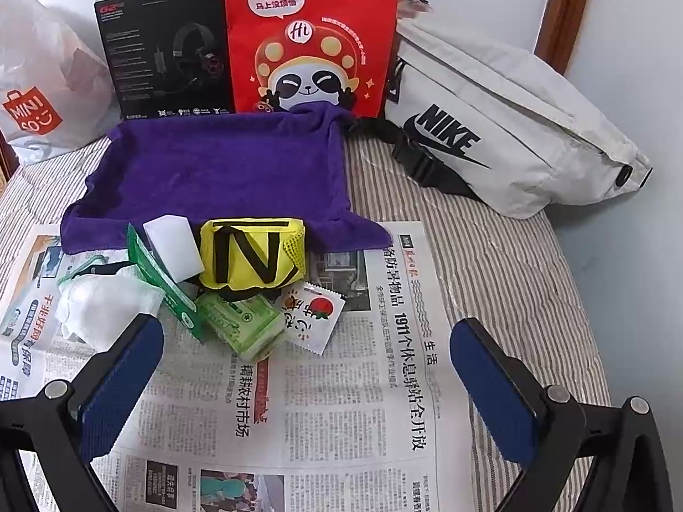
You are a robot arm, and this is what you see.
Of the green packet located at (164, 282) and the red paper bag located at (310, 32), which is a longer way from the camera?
red paper bag
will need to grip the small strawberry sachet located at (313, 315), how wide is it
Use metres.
0.056
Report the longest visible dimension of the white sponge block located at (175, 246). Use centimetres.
5.9
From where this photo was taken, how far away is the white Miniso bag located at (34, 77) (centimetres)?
34.2
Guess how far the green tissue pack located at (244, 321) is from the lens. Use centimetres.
28.6
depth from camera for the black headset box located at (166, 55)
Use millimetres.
443
